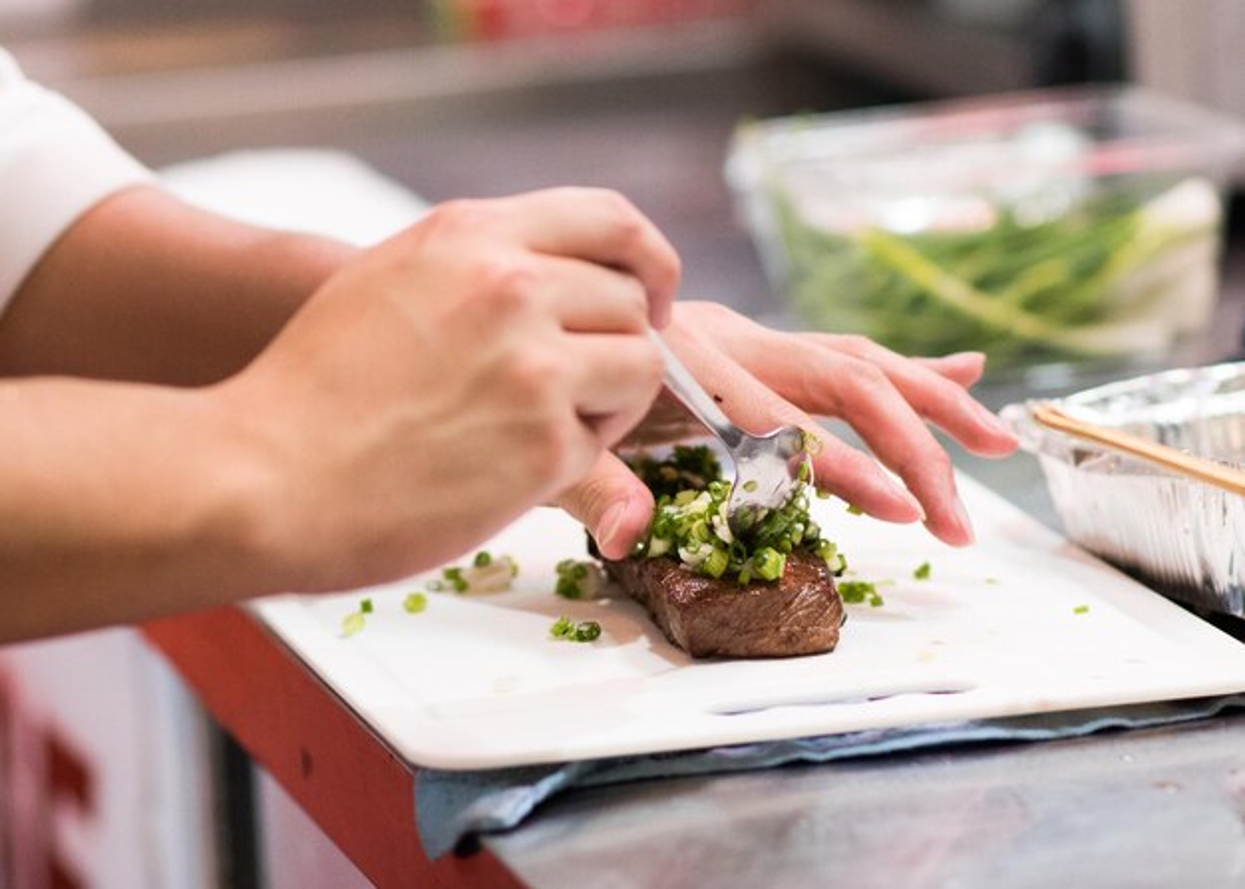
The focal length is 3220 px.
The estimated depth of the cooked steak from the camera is 1149 millimeters.
